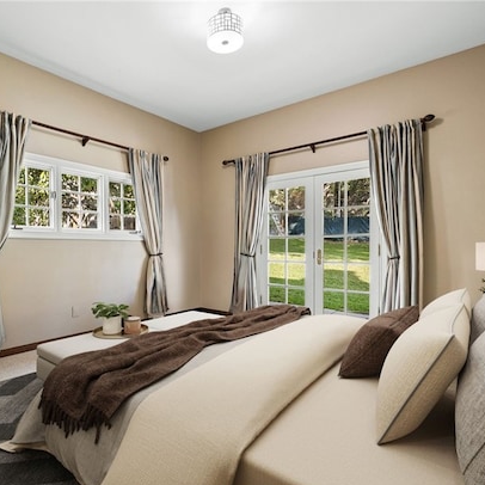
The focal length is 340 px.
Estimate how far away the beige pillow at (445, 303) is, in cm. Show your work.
Edge pixels: (421, 311), (471, 305)
Real size ≈ 23.8 cm
Size in pixels = √((471 - 421)² + (311 - 305)²) = 50 px
Depth = focal length · real size / size in pixels = 340 · 23.8 / 50 = 161.8 cm
